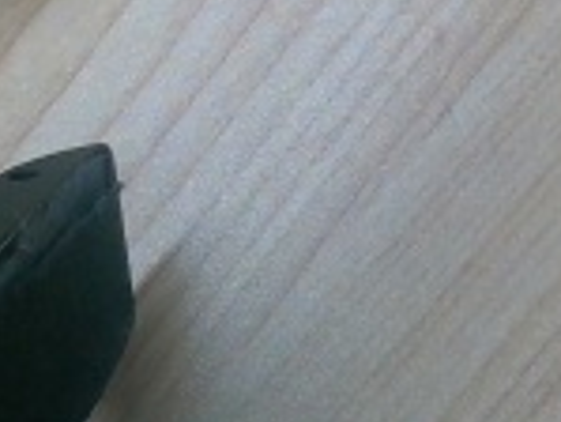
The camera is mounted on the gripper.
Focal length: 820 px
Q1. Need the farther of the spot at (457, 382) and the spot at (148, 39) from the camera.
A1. The spot at (148, 39).

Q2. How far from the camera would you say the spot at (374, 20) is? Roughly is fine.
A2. 12 cm.

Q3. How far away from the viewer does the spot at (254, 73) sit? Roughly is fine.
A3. 12 cm.

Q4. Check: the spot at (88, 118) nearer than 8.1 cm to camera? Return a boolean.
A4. False

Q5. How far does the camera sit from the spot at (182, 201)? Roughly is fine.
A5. 11 cm.

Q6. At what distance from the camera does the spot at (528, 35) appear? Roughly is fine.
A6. 11 cm.

